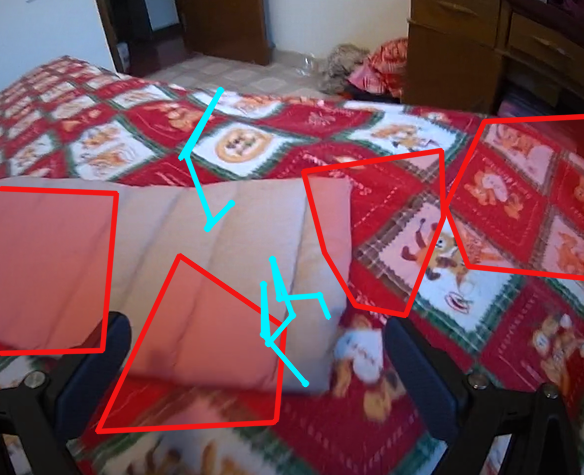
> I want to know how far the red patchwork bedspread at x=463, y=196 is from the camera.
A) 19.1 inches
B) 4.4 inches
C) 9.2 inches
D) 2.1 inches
C) 9.2 inches
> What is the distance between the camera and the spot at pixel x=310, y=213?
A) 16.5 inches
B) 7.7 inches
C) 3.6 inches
B) 7.7 inches
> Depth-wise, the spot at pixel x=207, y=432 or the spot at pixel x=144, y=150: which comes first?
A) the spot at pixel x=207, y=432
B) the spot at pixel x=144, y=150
A) the spot at pixel x=207, y=432
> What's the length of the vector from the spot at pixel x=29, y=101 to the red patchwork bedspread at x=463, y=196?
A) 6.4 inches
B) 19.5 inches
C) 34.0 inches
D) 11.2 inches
C) 34.0 inches
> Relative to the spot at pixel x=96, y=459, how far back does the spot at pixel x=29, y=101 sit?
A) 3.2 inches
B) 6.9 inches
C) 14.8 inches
C) 14.8 inches
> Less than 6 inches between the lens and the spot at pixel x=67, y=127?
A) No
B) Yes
A) No
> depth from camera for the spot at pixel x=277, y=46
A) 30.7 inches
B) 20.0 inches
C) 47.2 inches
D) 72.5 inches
D) 72.5 inches
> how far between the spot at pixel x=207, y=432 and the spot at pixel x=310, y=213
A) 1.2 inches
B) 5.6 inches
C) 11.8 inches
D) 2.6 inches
B) 5.6 inches
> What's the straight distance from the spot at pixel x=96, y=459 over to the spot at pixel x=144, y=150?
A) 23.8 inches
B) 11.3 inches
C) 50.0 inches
B) 11.3 inches
